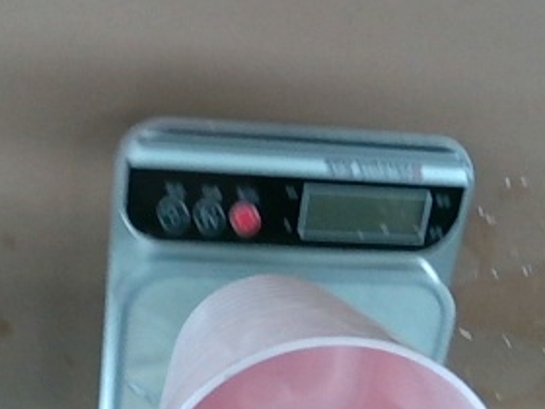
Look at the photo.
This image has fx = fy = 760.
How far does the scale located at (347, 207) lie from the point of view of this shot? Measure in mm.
Approximately 315 millimetres.
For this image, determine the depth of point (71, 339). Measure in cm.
I'd estimate 33.2 centimetres.
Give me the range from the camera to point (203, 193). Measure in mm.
298 millimetres or so.
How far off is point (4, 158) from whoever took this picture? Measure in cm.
About 29.5 centimetres.
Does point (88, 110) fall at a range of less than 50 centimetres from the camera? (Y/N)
Y
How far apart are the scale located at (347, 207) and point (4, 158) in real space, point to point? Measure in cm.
~14.1 centimetres
